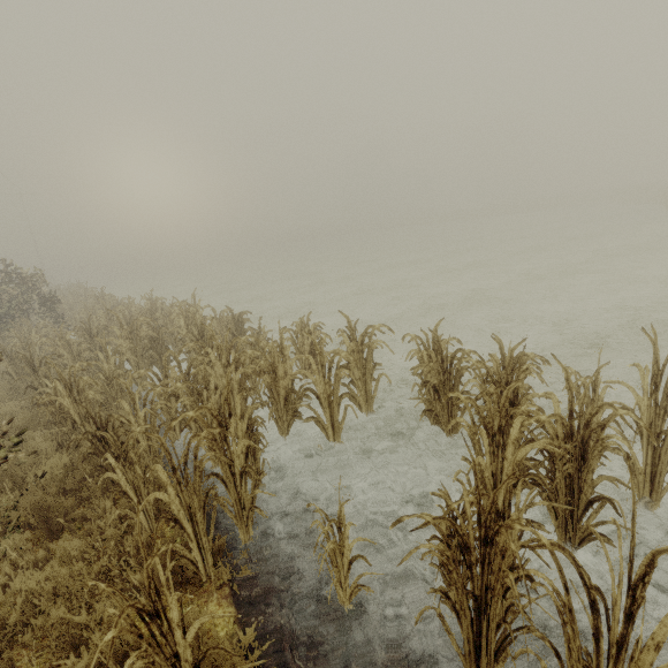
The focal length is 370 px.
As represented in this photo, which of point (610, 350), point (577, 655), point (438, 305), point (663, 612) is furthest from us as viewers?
point (438, 305)

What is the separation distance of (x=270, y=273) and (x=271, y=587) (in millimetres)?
28425

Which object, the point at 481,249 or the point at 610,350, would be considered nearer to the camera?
the point at 610,350

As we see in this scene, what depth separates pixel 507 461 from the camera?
324 cm

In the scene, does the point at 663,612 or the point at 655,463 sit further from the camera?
the point at 655,463

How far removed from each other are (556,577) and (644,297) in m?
10.8

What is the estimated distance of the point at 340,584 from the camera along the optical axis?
10.7 ft

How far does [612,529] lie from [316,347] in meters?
4.00

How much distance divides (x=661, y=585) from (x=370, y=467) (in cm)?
321

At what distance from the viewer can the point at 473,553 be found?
2427 mm

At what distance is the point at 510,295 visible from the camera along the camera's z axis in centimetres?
1304

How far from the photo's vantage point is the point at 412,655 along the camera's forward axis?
2877mm

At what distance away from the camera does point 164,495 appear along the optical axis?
10.9ft

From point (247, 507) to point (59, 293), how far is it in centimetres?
2940

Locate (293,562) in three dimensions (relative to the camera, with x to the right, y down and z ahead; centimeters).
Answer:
(-42, 240, 386)

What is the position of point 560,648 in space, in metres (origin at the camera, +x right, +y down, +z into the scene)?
(1.76, 2.45, 2.78)

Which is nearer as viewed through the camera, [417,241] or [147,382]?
[147,382]

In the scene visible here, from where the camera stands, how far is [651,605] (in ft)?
9.78

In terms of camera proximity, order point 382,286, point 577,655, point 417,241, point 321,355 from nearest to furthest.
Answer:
point 577,655
point 321,355
point 382,286
point 417,241

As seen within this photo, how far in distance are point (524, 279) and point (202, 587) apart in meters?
15.5

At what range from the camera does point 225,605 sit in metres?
3.47
